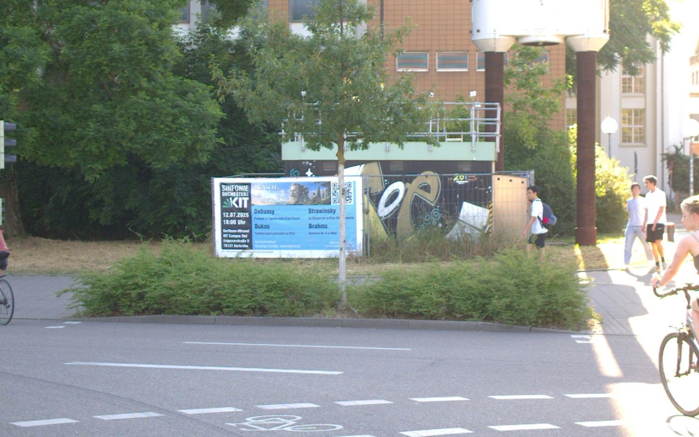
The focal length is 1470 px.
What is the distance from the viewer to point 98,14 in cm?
3339

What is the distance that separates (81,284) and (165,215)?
12.1 m

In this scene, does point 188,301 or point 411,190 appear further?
point 411,190

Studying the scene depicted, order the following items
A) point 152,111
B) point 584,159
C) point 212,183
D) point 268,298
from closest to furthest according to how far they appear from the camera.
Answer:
point 268,298, point 152,111, point 212,183, point 584,159

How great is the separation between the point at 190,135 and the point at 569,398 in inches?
873

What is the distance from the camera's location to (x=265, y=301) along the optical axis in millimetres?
22184

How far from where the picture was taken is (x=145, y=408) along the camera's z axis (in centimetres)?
1218

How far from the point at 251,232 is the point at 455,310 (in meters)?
11.6

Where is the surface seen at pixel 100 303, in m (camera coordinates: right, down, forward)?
(-3.88, 1.31, 22.91)

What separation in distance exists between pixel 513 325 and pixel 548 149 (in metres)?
23.9

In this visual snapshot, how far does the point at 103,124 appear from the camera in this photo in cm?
3365

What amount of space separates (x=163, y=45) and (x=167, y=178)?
660 centimetres

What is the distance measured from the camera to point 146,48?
33518 millimetres

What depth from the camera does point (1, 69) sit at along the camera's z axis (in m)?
32.1

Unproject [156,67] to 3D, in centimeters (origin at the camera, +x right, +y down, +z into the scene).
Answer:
(-443, -345, 3363)

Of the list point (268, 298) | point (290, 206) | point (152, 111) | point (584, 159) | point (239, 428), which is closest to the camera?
point (239, 428)

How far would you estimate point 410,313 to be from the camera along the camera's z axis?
21722mm

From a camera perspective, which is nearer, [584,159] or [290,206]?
[290,206]

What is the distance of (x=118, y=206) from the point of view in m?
41.4

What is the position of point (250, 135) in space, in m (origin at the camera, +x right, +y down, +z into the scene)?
(-2.72, -2.26, 40.32)

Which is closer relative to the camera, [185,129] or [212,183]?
[185,129]

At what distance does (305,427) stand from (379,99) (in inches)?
426

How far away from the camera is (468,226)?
104ft
